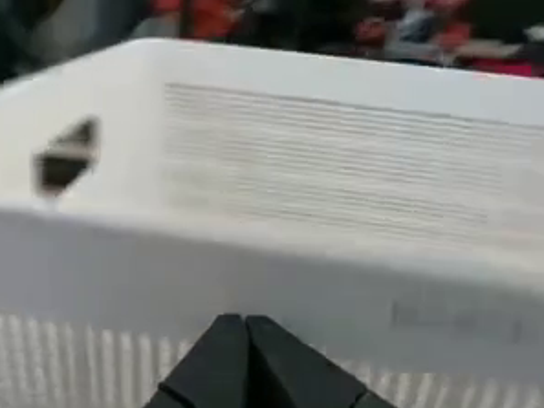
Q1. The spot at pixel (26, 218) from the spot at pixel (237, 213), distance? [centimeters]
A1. 27.0

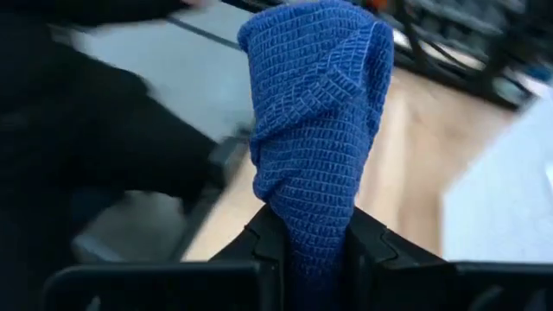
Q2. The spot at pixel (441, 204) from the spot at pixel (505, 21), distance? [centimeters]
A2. 39.9

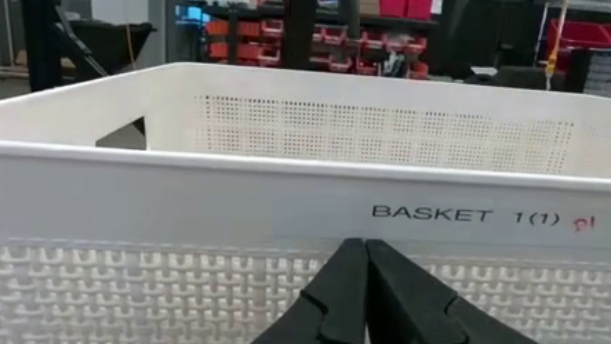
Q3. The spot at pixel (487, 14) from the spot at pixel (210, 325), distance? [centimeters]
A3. 396.2

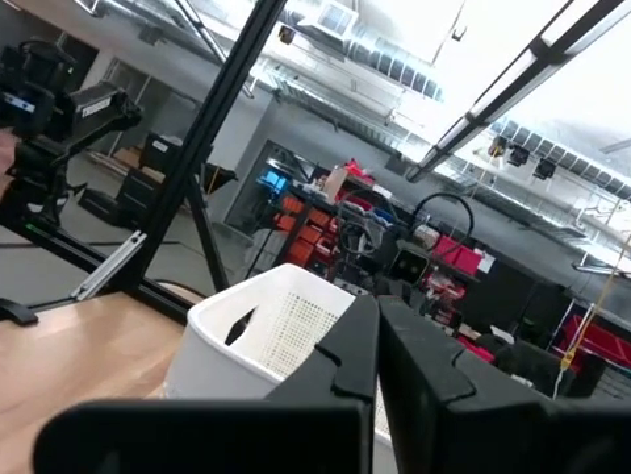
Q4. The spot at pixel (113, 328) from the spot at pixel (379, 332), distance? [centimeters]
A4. 58.7

